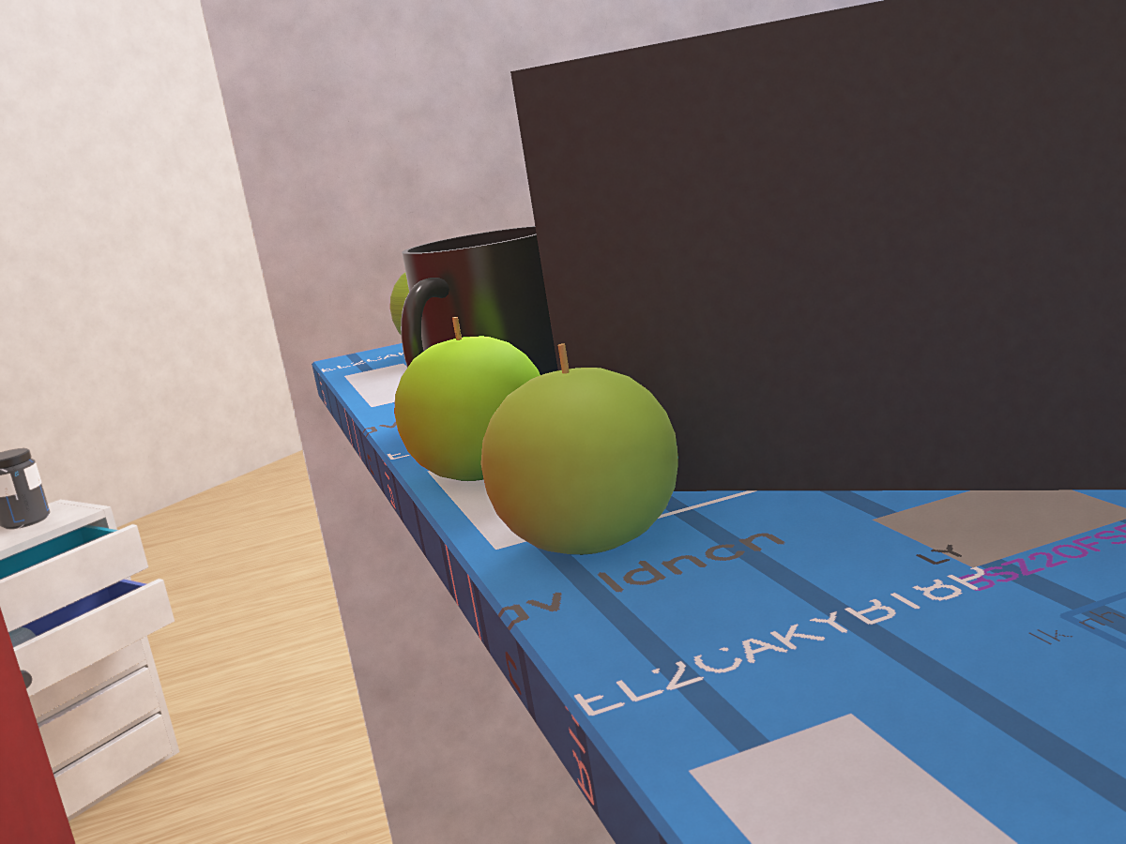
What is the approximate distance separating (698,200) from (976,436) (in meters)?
0.130

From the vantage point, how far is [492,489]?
0.369 meters

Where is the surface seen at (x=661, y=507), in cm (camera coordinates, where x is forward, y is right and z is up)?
(37.1, 3.4, -3.0)

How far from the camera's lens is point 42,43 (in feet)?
9.721

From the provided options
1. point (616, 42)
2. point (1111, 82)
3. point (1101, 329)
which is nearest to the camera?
point (1111, 82)

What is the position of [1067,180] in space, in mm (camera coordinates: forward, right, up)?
(342, 161, 77)

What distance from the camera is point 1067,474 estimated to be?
1.212 ft

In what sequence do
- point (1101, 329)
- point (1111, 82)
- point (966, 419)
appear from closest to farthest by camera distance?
point (1111, 82)
point (1101, 329)
point (966, 419)

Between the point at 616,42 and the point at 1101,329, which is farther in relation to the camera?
the point at 616,42

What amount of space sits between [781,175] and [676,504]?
130 mm

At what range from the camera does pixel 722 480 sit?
0.422 m

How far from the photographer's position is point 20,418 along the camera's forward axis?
2947 mm

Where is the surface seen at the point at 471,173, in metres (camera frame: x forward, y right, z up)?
(1.097, -0.094, 0.254)

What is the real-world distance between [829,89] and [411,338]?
0.243 metres

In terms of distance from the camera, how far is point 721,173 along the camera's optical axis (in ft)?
1.267

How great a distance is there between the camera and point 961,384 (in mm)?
375

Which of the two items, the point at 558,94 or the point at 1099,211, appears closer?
the point at 1099,211

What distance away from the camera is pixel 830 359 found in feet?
1.281

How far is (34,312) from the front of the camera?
2.969 m

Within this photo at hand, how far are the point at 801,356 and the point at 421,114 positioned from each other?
76.7 cm

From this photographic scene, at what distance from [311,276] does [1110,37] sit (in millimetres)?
849

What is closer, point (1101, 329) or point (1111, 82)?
point (1111, 82)

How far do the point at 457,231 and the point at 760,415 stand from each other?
746 mm
